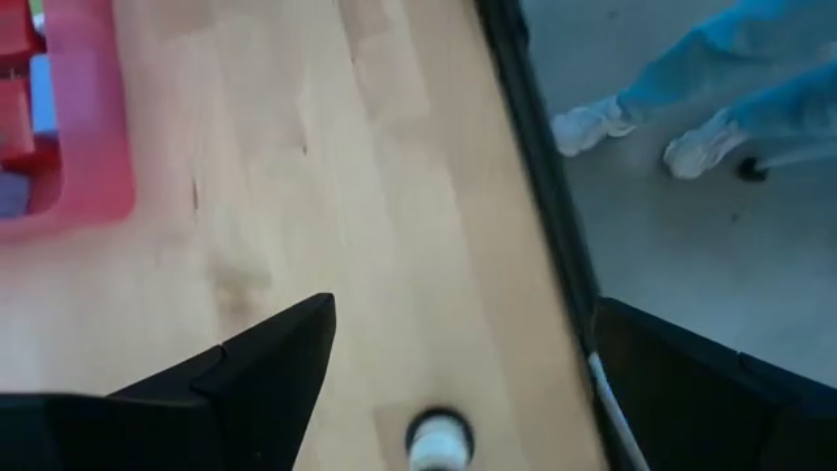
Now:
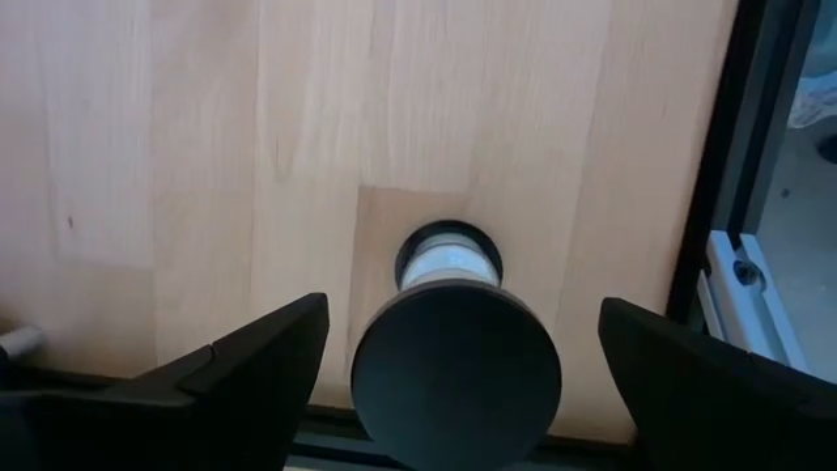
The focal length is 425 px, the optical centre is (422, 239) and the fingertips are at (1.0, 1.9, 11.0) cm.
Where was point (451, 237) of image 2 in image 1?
[431, 425]
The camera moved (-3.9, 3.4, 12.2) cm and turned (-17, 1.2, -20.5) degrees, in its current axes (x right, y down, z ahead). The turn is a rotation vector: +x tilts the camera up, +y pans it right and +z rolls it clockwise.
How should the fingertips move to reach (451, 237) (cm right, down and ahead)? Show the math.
Match in image 1: (431, 425)
Lens distortion: small
Corrected for the turn = (431, 425) rotated by (17, -1.2, 20.5) degrees = (382, 282)
Parallax in x = 382 - 451 = -69 px
Pixels from centre = 382 - 422 = -40 px
Depth = (focal length * move right - pixels from centre * move ahead) / parallax = (425 * (-3.9) - (-40) * 12.2) / (-69) = (-1657.5 - (-488)) / (-69) = -1169.5 / (-69) = 16.9 cm
Right of the camera = (x - centre x) * depth / focal length = (451 - 422) * 16.9 / 425 = 1.2 cm
Down from the camera = (y - centre y) * depth / focal length = (237 - 239) * 16.9 / 425 = -0.1 cm
Offset = (right, down, depth) - fingertips = (1.2, -0.1, 16.9) - (1.0, 1.9, 11.0) = (0.2, -2.0, 5.9) cm
Between the fingers? no
